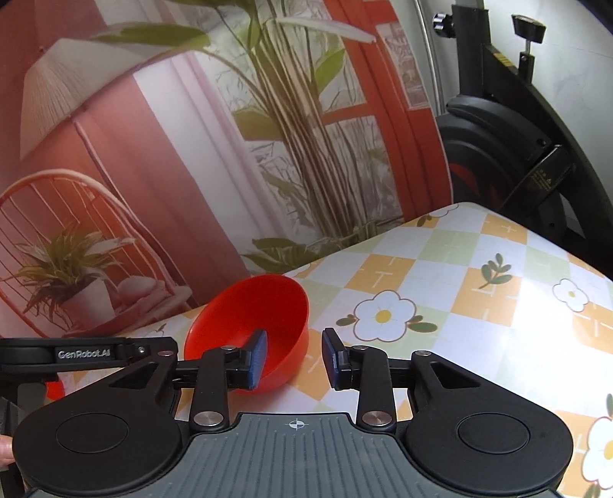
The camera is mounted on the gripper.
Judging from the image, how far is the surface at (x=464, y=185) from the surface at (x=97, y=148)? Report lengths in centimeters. Straight line: 67.3 cm.
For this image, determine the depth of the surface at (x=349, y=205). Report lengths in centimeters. 45.3 cm or so.
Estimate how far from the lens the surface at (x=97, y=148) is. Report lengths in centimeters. Roughly 31.6 cm from the viewpoint.
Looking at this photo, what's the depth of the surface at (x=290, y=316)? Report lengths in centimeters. Depth: 24.5 cm.
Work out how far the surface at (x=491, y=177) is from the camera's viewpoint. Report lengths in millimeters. It's roughly 424 mm from the lens.
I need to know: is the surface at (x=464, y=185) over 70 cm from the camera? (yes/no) No
